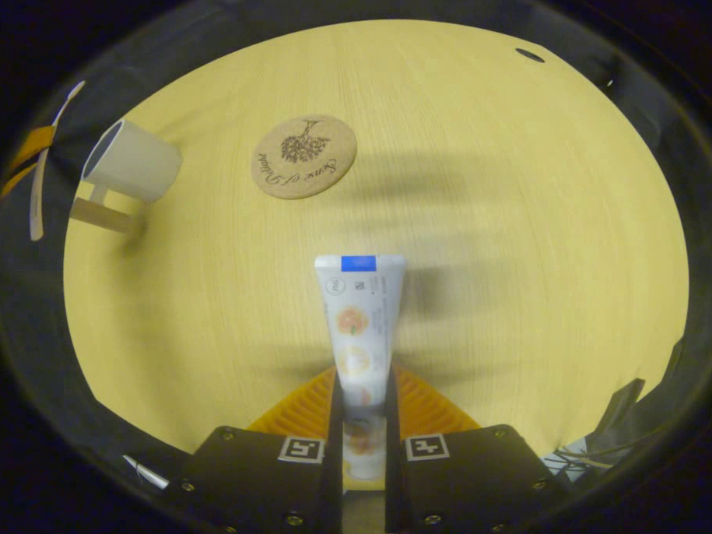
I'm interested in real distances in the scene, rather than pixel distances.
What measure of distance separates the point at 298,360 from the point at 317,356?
0.02m

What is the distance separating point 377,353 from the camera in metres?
0.11

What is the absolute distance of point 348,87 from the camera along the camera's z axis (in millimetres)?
190

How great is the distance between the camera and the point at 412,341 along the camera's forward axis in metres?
0.16

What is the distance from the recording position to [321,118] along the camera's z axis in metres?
0.19

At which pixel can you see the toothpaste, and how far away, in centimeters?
(358,319), 10.3 centimeters

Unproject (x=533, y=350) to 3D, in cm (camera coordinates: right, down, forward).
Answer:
(13.3, 7.1, 14.3)

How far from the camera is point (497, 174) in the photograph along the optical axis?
0.16 m

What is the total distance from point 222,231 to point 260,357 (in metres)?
0.12

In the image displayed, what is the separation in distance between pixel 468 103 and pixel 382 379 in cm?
26.2

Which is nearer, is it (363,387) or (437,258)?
(363,387)

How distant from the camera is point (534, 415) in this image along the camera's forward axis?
0.13 meters

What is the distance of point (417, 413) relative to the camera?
89mm

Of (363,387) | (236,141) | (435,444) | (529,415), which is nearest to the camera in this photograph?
(435,444)

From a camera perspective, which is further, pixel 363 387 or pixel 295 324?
pixel 295 324

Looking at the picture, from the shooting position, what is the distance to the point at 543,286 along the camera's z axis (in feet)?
0.48

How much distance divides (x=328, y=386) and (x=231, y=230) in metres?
0.16

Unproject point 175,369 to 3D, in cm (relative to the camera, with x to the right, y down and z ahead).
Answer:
(-19.4, 12.2, 19.3)
